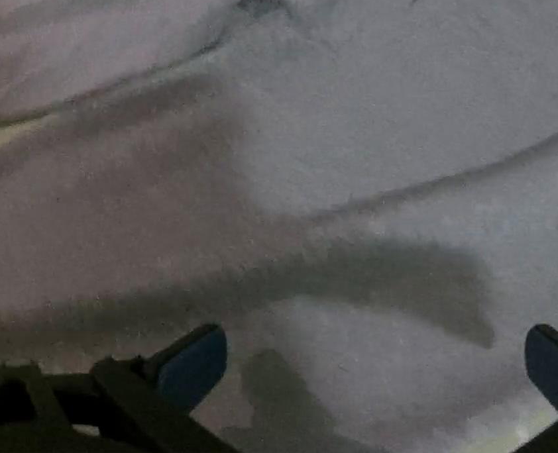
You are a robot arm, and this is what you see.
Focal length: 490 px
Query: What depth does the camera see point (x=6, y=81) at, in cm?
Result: 27.3 cm
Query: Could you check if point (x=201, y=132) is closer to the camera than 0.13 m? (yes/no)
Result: no
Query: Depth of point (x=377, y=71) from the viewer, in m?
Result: 0.250 m
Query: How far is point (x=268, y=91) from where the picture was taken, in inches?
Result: 9.4 in
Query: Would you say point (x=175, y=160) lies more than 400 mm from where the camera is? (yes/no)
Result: no
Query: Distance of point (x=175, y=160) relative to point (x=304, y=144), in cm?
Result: 5.9 cm
